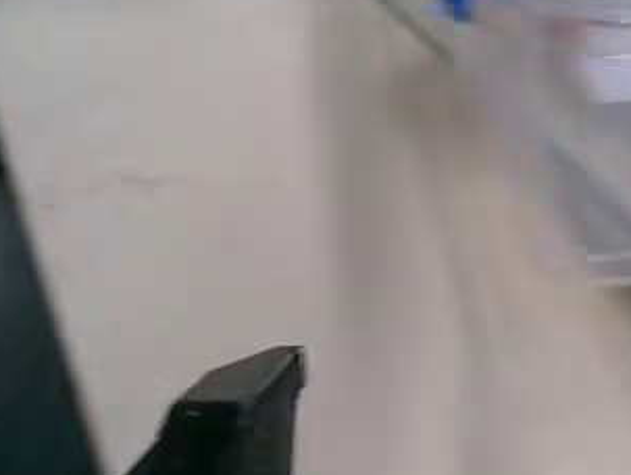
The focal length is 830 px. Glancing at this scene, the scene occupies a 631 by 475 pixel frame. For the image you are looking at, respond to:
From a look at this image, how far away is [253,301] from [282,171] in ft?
0.187

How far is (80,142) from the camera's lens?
312 mm

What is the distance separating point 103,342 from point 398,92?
13.7 cm

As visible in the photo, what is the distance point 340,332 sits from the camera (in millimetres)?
226

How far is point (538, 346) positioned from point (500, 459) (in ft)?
0.116

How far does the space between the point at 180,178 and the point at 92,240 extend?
0.120 ft

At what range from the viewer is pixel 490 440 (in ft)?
0.629

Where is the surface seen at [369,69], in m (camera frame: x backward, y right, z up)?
(-0.314, 0.021, 0.062)

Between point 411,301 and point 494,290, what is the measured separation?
24 millimetres

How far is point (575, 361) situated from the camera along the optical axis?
0.203m

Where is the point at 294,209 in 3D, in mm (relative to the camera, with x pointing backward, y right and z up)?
(-267, -6, 9)

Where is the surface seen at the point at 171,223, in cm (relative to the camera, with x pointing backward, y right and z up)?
(-27.2, -4.5, 0.4)

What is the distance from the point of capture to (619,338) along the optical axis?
0.673 ft

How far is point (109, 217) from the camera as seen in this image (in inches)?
11.00

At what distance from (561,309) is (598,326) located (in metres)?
0.011

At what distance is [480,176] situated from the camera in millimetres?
262

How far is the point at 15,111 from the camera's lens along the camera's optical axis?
12.94 inches

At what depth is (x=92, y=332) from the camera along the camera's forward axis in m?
0.239
